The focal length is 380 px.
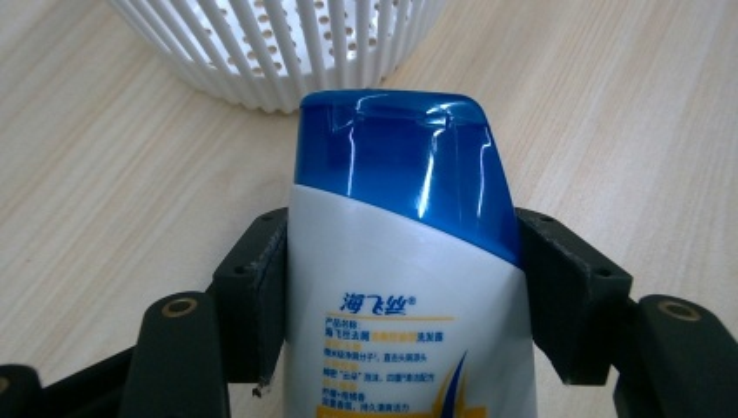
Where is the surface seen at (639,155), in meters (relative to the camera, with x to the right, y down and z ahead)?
(0.111, -0.021, 0.153)

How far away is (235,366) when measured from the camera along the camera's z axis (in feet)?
0.230

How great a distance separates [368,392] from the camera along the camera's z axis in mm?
62

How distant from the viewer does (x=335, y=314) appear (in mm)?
67

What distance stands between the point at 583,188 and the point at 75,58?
221mm

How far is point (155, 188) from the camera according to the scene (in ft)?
0.485

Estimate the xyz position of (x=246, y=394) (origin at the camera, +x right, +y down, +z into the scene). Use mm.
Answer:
(-37, 57, 115)

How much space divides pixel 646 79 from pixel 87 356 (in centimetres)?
24.7

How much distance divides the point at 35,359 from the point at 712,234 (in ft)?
0.839

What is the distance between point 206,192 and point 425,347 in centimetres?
11.5

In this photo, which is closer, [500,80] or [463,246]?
[463,246]

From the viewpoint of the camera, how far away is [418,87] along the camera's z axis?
15.9 centimetres

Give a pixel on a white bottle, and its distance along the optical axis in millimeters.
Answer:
(409, 295), 65 millimeters

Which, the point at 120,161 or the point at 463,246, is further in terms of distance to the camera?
the point at 120,161

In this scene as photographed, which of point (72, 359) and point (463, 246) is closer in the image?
point (463, 246)

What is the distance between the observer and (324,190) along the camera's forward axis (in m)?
0.069

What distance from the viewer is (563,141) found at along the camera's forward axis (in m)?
0.154

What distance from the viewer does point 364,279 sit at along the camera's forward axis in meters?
0.066
